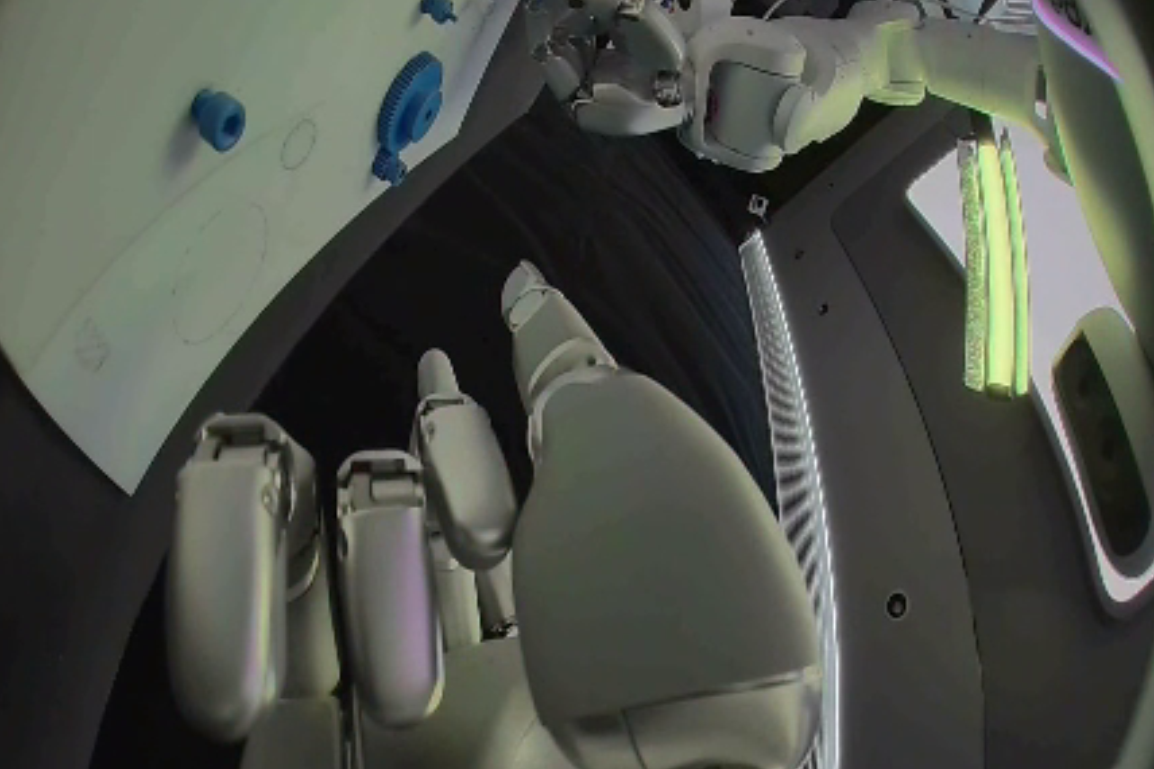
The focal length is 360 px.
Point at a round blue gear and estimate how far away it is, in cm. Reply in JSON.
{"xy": [413, 98], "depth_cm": 19.4}
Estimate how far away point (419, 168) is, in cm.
34.1
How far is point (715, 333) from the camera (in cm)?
167.5
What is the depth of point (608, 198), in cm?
145.1
